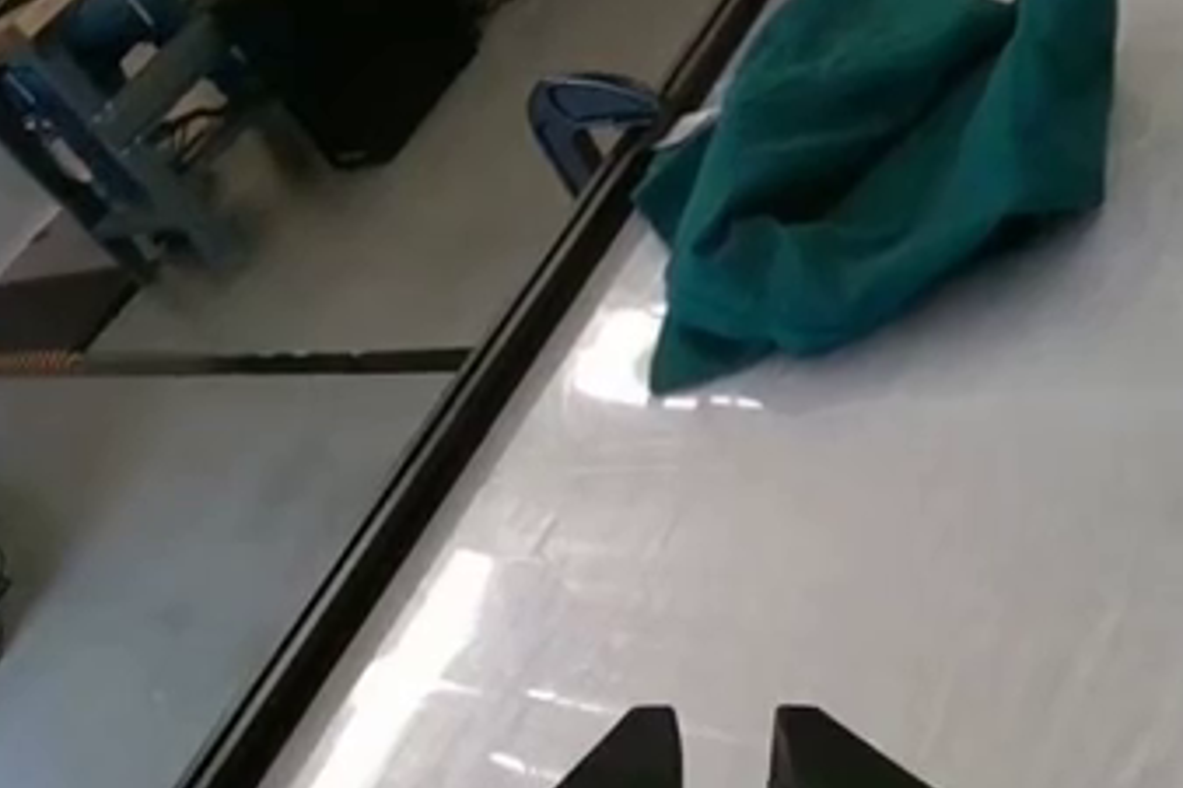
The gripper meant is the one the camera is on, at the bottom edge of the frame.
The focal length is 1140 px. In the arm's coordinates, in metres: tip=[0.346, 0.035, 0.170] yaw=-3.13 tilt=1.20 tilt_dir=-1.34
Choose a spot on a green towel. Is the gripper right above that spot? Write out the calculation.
Green towel: pixel (908, 138)
Where the gripper would land: below the image
Gap right in the image ≈ 0.036 m
Gap up in the image ≈ 0.389 m
Image right, in the arm's axes = (cos(yaw), sin(yaw)) = (cos(-3.13), sin(-3.13)) = (-1.000, -0.012)
Image up, in the arm's axes = (-sin(yaw), cos(yaw)) = (0.012, -1.000)
Move = gap right × image right + gap up × image up = 0.036 × (-1.000, -0.012) + 0.389 × (0.012, -1.000) = (-0.031, -0.389) m
Goal = tip + move = (0.346, 0.035) + (-0.031, -0.389) = (0.315, -0.354) m
Distance to move = √((-0.031)² + (-0.389)²) = 0.390 m
Lined up (within 0.02 m)? 0.390 ≥ 0.02, so no
